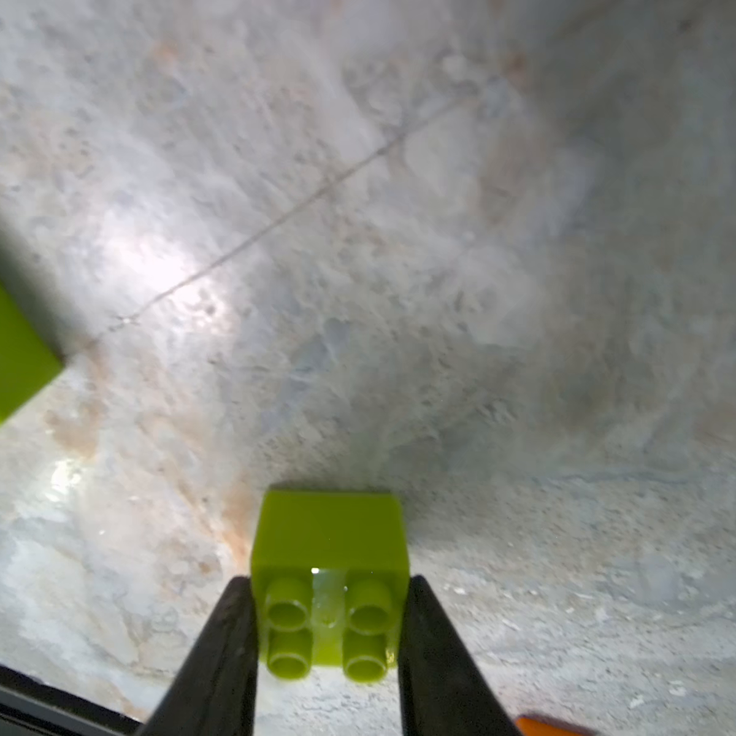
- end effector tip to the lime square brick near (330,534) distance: 19 mm
